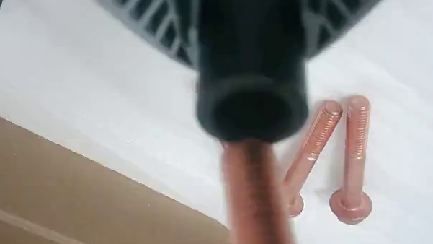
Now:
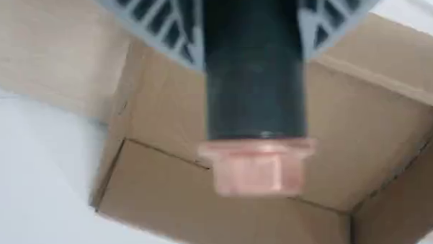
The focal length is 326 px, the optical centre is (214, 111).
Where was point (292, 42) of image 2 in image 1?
moved
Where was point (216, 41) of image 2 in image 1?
moved
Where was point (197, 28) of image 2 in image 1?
moved
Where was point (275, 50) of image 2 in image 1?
moved
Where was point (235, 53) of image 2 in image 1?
moved
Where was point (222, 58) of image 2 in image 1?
moved
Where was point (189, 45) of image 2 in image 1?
moved
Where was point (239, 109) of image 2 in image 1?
moved
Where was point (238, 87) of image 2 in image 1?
moved
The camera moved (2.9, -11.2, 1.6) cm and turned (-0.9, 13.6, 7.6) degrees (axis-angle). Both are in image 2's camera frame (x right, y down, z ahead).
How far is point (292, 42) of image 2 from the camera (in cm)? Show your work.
Same point in image 1: it moved, so can't triangulate
Estimated depth: about 11.3 cm
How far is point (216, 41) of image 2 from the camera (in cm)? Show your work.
Same point in image 1: it moved, so can't triangulate
Estimated depth: about 11.4 cm
